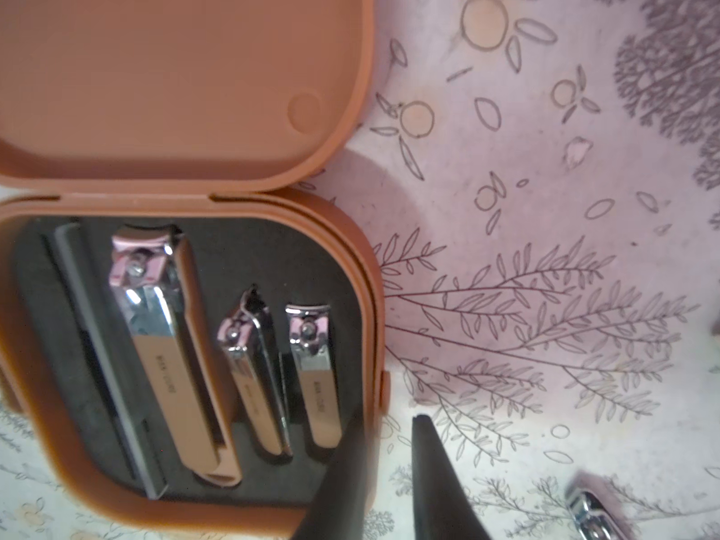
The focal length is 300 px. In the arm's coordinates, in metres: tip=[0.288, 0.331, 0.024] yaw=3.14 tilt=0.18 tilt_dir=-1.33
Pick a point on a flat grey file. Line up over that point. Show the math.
Flat grey file: pixel (111, 362)
Spot straight below the gripper: (391, 408)
Gap right in the picture ≈ -0.082 m
Gap up in the picture ≈ 0.025 m
Picture right, in the arm's axes = (cos(yaw), sin(yaw)) = (cos(3.14), sin(3.14)) = (-1.000, 0.002)
Picture up, in the arm's axes = (-sin(yaw), cos(yaw)) = (-0.002, -1.000)
Move = gap right × picture right + gap up × picture up = -0.082 × (-1.000, 0.002) + 0.025 × (-0.002, -1.000) = (0.082, -0.025) m
Target = tip + move = (0.288, 0.331) + (0.082, -0.025) = (0.370, 0.306) m
Length of the move = √(0.082² + (-0.025)²) = 0.086 m
Lined up already (within 0.02 m)? 0.086 ≥ 0.02, so no
